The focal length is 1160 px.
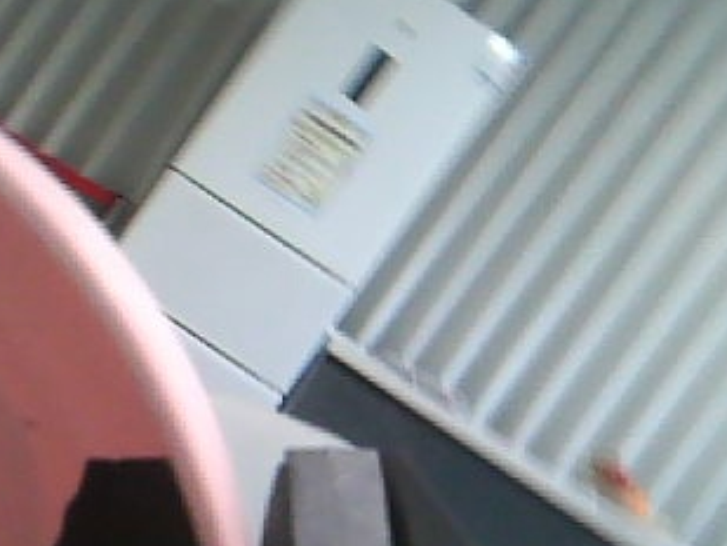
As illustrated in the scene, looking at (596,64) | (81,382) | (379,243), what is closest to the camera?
(81,382)

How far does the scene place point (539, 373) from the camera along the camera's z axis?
3679 mm

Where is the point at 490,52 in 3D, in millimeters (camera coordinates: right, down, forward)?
(313, -547, 2922)

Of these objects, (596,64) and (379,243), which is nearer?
(379,243)

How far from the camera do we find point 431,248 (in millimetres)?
3675

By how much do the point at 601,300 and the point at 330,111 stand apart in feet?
3.97

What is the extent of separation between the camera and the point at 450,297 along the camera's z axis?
367.5 centimetres

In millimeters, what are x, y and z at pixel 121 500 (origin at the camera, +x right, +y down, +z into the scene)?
(-22, 21, 105)

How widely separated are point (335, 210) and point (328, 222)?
1.35 inches

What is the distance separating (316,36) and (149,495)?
113.76 inches

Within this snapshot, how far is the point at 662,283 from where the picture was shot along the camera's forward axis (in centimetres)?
368.8

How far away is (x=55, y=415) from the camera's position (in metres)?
0.15

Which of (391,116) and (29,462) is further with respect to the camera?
(391,116)

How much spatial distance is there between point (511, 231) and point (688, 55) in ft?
2.49

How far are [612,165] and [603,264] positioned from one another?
0.31m

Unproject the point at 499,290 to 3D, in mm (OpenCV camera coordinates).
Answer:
(418, 53, 3678)

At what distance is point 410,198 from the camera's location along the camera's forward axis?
2.91m

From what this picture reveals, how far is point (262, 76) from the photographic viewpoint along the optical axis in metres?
2.92

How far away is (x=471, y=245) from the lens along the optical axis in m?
3.68

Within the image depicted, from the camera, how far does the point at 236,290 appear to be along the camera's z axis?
2.91 metres

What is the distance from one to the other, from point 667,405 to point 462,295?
68.7cm

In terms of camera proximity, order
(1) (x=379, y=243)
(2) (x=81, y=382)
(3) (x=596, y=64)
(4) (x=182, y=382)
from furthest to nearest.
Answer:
(3) (x=596, y=64) → (1) (x=379, y=243) → (2) (x=81, y=382) → (4) (x=182, y=382)

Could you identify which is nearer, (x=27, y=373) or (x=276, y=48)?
(x=27, y=373)
